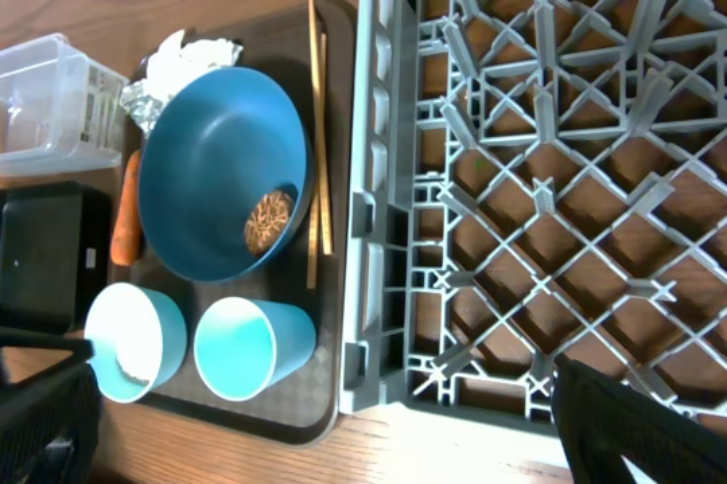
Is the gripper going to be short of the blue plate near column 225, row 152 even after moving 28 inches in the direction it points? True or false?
False

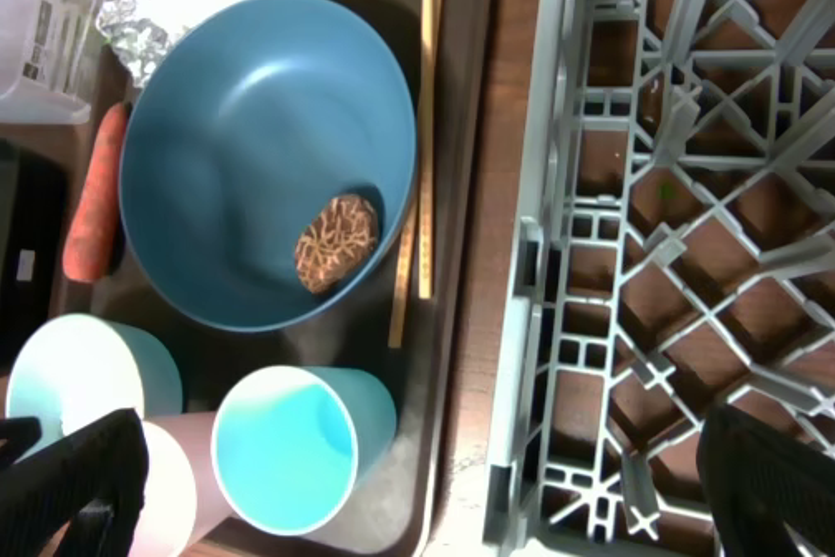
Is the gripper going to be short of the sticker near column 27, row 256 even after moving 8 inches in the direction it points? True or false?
True

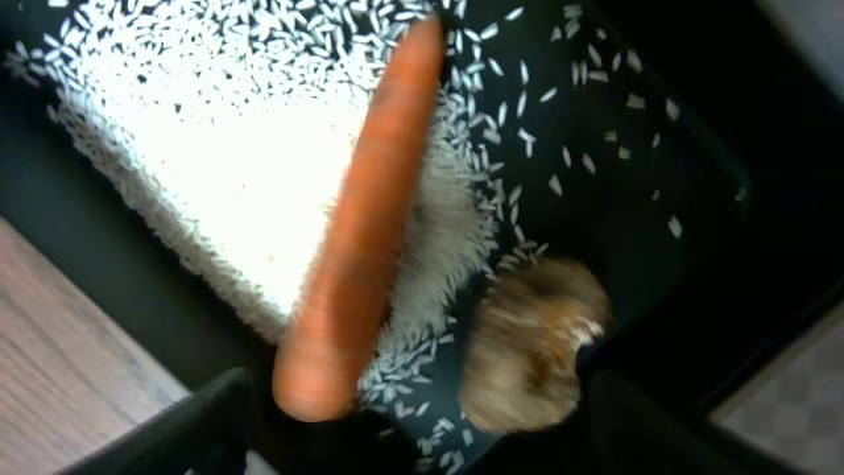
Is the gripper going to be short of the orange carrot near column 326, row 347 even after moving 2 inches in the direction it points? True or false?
False

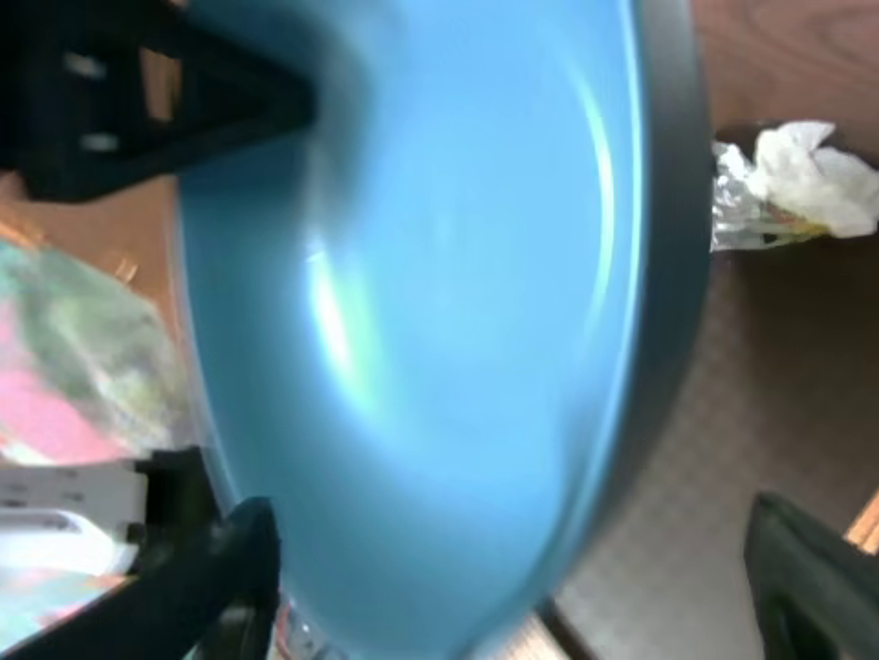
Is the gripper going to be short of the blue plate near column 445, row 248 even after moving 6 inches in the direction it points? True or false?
False

